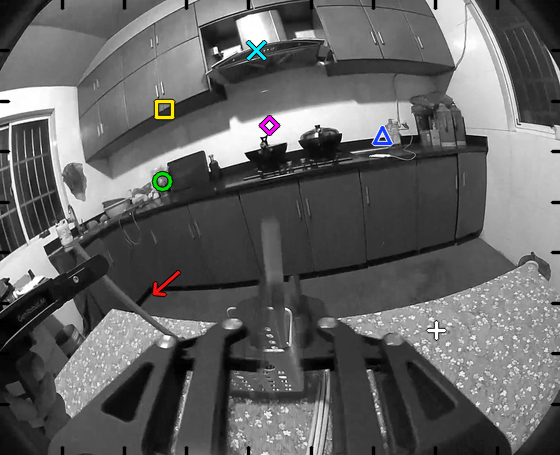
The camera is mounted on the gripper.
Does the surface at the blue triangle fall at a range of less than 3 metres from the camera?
yep
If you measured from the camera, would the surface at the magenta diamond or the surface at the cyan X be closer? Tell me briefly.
The surface at the cyan X, I think.
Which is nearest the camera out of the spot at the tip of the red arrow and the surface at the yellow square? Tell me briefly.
The surface at the yellow square is the nearer one.
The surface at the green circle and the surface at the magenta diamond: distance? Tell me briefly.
roughly 1.11 metres
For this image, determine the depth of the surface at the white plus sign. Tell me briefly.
I'd say 0.27 metres.
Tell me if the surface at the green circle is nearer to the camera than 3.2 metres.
yep
